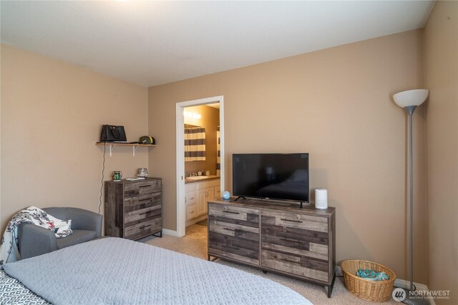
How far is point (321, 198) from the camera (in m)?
2.50
